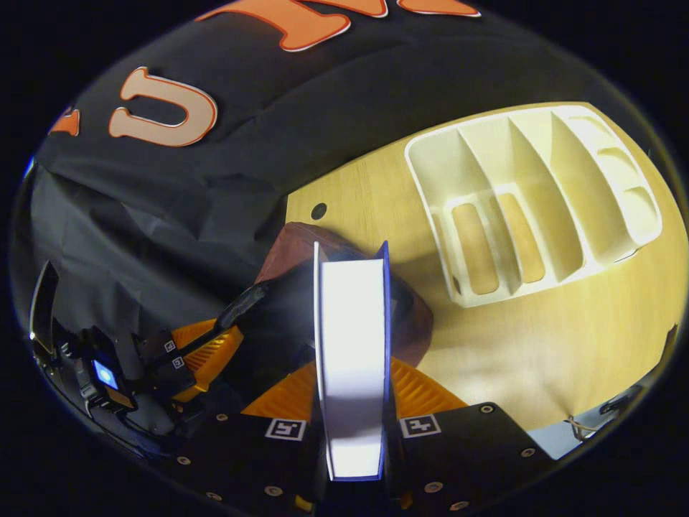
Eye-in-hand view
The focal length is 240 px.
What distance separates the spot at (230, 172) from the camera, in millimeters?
approx. 530 millimeters

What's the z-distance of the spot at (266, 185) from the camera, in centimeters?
approx. 62.4 centimeters

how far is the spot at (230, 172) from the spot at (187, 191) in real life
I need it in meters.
approx. 0.179 meters

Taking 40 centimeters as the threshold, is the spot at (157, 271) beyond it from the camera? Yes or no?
yes

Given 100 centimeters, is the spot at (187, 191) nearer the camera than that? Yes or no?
yes

